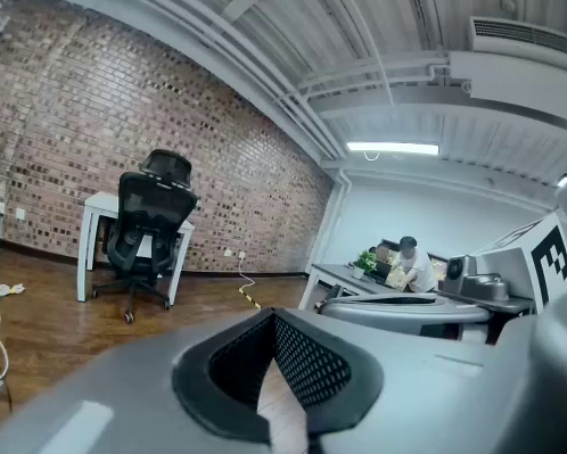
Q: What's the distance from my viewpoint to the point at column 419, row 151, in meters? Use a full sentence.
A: The point at column 419, row 151 has a depth from the camera of 1.711 m.
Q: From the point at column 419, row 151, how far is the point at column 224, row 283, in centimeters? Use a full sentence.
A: Measured in 3D, the distance from the point at column 419, row 151 to the point at column 224, row 283 is 298.6 cm.
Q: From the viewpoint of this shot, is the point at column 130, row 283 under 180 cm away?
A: Yes
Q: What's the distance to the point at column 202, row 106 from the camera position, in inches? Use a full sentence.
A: Seen from the camera, the point at column 202, row 106 lies at a depth of 59.0 in.
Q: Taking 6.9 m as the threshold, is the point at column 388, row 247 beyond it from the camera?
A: No
